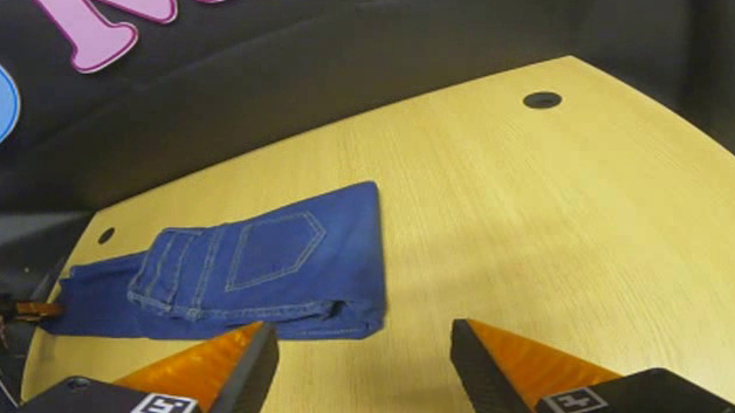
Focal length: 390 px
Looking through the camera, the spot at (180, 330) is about 14.8 in away.
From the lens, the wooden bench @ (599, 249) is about 10.2 in away.
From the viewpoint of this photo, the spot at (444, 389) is 9.1 in away.
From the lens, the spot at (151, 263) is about 17.1 in away.
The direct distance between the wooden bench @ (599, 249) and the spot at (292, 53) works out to 18.1 in.
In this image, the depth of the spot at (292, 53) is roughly 18.6 in.
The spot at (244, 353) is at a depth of 4.6 in.
